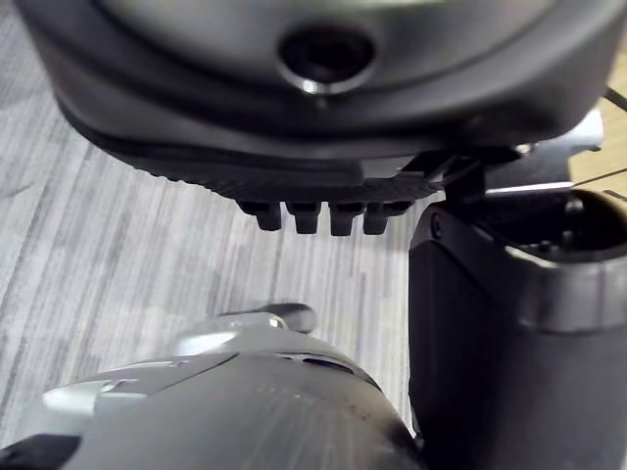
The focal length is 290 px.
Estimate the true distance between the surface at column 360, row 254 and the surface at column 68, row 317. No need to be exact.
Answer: 0.57 meters
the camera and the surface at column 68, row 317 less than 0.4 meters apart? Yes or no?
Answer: no
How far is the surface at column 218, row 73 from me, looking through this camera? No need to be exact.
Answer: 0.04 meters
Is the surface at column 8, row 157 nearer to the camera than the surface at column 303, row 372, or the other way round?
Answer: the surface at column 303, row 372
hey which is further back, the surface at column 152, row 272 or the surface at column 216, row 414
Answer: the surface at column 152, row 272
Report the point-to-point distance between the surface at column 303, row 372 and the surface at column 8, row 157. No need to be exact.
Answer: 0.71 meters
